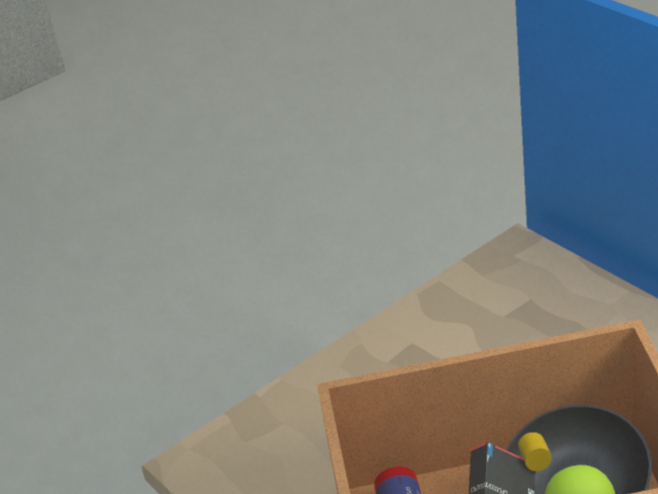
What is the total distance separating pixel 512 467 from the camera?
136.6cm

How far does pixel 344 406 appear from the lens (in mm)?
1471

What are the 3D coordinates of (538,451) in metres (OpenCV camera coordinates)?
(0.224, 0.218, 1.367)

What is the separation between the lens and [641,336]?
4.754ft

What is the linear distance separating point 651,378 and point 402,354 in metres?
0.40

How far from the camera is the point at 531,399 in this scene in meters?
1.51

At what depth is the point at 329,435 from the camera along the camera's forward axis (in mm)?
1393

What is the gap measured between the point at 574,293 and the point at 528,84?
0.988ft

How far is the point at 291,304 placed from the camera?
2894mm

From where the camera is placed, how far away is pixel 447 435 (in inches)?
59.89

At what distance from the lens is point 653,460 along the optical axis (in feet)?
4.89

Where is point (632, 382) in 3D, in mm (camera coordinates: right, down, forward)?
(360, 161, 1515)

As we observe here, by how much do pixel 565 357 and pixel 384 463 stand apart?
9.88 inches

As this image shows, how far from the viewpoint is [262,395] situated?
5.598 feet

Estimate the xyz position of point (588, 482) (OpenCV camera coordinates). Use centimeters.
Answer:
(26.9, 24.4, 132.5)

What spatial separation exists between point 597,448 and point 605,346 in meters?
0.12

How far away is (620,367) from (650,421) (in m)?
0.07
